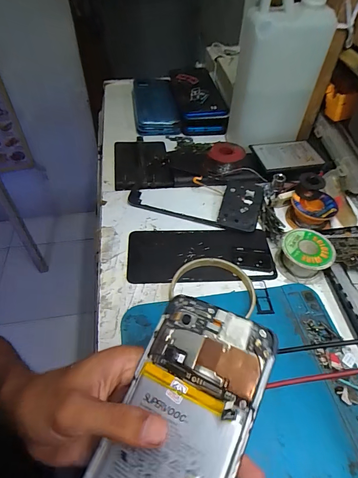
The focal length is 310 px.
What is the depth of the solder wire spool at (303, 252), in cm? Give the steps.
Edge pixels: (278, 255), (336, 255)
Physical size ~ 6.3 cm
Size in pixels = 336 - 278 = 58 px
Depth = focal length * physical size / size in pixels = 310 * 6.3 / 58 = 33.7 cm
